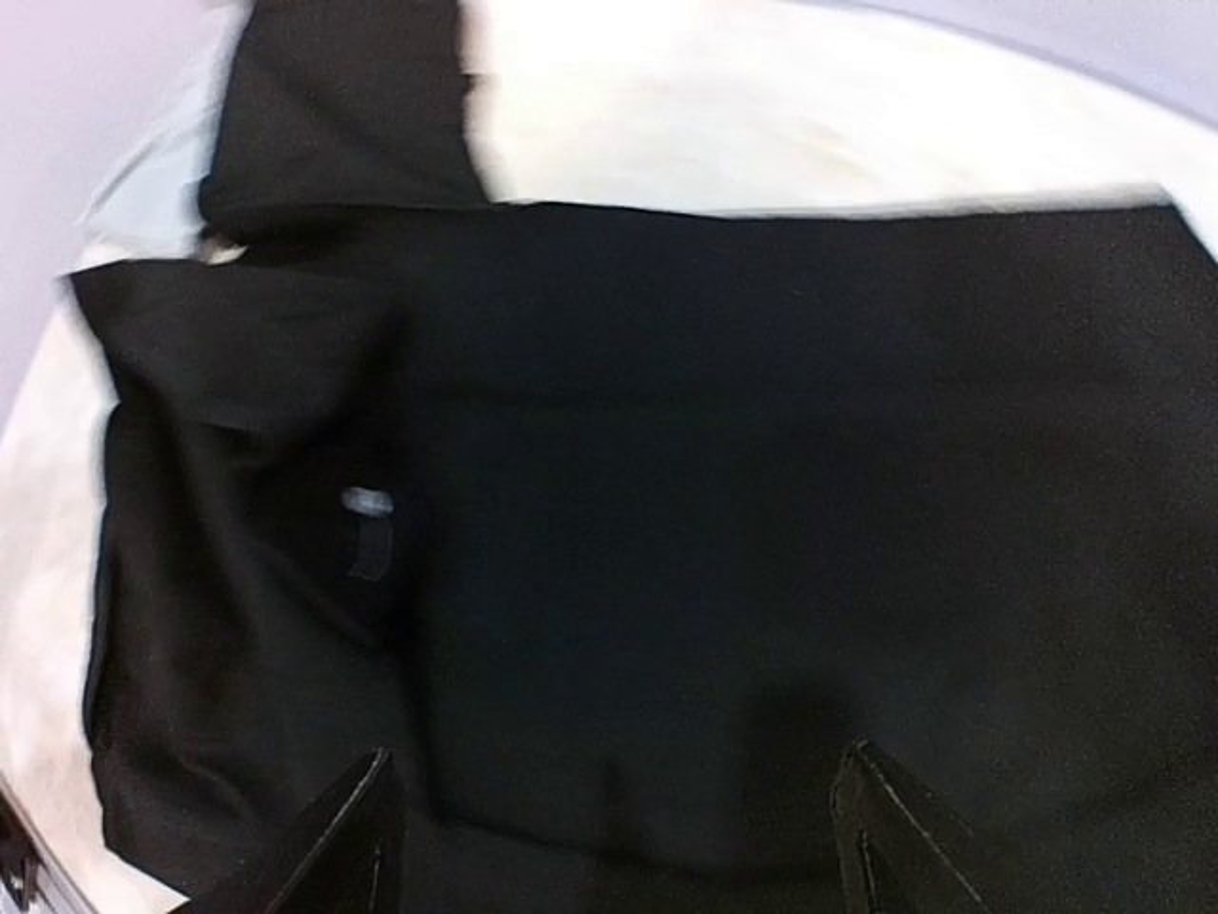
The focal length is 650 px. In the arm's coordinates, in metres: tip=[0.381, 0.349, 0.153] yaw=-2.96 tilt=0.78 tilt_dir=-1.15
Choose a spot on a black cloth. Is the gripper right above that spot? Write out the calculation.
Black cloth: pixel (754, 494)
Going straight down, the gripper lands at: (709, 714)
Error right in the picture ≈ 0.022 m
Error up in the picture ≈ 0.080 m
Picture right, in the arm's axes = (cos(yaw), sin(yaw)) = (cos(-2.96), sin(-2.96)) = (-0.984, -0.181)
Picture up, in the arm's axes = (-sin(yaw), cos(yaw)) = (0.181, -0.984)
Move = error right · picture right + error up · picture up = 0.022 · (-0.984, -0.181) + 0.080 · (0.181, -0.984) = (-0.007, -0.083) m
New position = tip + move = (0.381, 0.349) + (-0.007, -0.083) = (0.374, 0.266) m
Distance to move = √((-0.007)² + (-0.083)²) = 0.083 m
Lined up (within 0.02 m)? 0.083 ≥ 0.02, so no
